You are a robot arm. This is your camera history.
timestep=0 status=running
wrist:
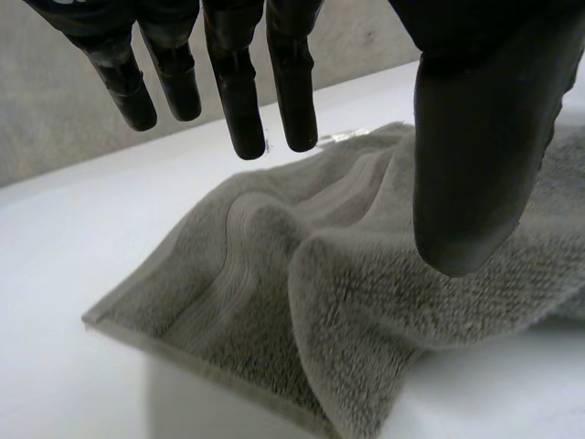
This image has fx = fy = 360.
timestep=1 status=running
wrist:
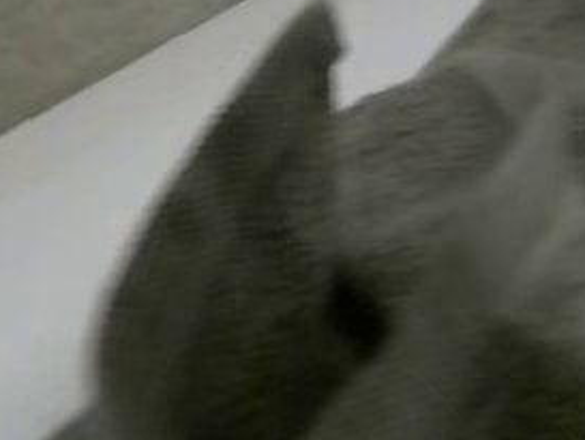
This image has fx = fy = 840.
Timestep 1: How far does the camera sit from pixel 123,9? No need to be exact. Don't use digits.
Seventy centimetres.
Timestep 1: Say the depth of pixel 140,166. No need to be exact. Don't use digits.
Forty-nine centimetres.
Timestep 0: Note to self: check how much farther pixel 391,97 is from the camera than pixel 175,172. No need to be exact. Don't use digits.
Twelve centimetres.
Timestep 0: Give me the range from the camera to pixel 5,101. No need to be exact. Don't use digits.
Fifty-six centimetres.
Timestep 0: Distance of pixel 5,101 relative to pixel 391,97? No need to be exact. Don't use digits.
Sixty-two centimetres.
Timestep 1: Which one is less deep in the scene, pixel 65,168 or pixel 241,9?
Pixel 65,168.
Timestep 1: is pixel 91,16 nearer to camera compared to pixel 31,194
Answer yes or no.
No.
